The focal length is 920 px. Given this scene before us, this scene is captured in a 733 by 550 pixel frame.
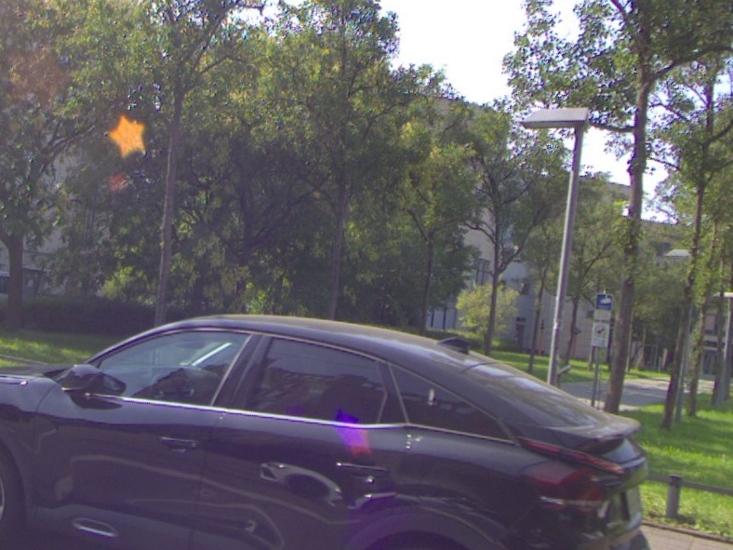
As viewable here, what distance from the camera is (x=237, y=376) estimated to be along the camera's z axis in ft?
15.1

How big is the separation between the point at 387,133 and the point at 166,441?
55.4 ft

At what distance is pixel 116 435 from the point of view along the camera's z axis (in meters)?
4.56

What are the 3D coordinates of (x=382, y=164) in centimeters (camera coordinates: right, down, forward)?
(30, -238, 2106)

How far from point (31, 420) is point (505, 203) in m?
26.5

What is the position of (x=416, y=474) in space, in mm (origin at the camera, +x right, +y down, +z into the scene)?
(205, 837, 4081)

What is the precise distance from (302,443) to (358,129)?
596 inches

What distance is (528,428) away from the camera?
13.8 ft

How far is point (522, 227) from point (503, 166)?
245cm

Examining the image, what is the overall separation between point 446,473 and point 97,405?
73.6 inches

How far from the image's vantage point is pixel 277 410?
4546 mm

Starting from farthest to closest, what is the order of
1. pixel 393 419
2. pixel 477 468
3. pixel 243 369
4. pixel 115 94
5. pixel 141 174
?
pixel 141 174 > pixel 115 94 > pixel 243 369 > pixel 393 419 > pixel 477 468

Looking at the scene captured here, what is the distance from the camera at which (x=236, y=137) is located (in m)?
20.2

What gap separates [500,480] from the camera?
12.7 feet

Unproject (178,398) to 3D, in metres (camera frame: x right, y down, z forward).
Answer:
(-1.03, 0.66, 4.94)

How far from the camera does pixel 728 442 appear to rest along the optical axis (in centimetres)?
1664

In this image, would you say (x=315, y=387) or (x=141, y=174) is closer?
(x=315, y=387)

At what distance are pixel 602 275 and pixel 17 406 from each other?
44.5 m

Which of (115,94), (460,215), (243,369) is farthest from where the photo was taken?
(460,215)

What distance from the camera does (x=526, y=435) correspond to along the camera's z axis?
4082 mm

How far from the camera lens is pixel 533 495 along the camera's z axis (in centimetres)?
400

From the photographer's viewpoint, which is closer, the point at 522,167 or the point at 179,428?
the point at 179,428
